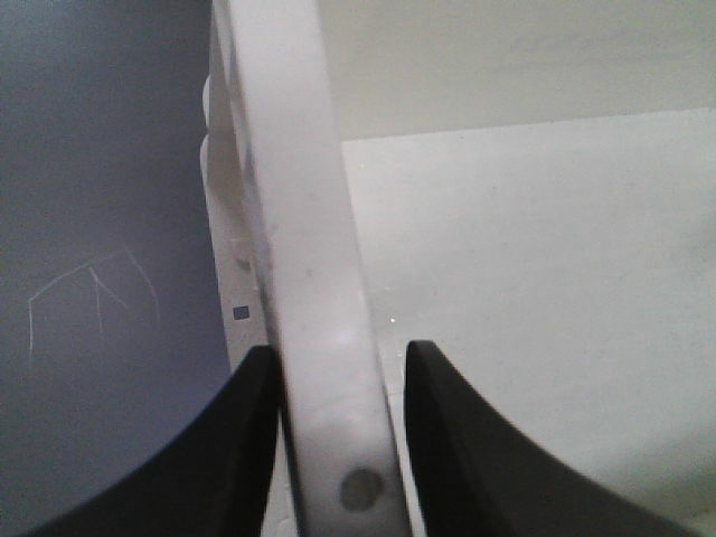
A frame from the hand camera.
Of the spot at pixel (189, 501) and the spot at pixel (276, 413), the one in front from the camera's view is the spot at pixel (189, 501).
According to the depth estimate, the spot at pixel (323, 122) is 100 mm from the camera.
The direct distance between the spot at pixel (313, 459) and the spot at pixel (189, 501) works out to 17 mm.
